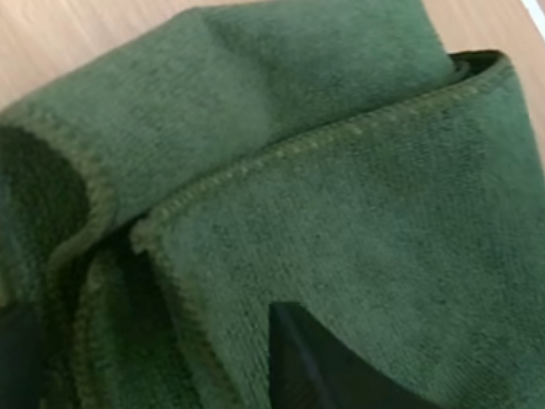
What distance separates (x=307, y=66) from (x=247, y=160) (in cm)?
4.1

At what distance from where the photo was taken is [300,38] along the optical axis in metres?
0.169

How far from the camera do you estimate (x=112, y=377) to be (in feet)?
0.435

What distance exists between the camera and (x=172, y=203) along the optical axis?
13.2cm

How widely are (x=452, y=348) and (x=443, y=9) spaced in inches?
6.18

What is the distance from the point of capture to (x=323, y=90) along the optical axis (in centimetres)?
17.6

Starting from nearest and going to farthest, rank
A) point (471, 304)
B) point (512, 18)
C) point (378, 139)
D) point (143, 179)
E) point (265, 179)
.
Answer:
point (143, 179)
point (265, 179)
point (378, 139)
point (471, 304)
point (512, 18)

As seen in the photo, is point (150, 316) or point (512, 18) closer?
point (150, 316)

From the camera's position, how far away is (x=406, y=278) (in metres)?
0.180

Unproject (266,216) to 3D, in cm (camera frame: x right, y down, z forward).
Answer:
(-0.2, 0.3, 15.1)

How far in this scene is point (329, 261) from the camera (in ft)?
0.537

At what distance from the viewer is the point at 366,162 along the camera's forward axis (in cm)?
17.3

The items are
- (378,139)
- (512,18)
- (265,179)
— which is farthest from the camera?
(512,18)

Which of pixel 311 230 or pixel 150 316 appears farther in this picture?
pixel 311 230

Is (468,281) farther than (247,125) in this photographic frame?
Yes

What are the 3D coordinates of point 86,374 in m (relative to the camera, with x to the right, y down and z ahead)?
(-0.044, 0.040, 0.131)

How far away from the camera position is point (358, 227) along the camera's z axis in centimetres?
17.1

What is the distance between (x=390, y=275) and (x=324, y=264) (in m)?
0.026

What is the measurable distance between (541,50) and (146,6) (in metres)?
0.214

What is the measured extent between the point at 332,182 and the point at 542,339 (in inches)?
4.07

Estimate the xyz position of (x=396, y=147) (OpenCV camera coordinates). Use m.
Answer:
(0.037, -0.018, 0.177)

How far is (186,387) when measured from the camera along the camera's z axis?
14.2 centimetres
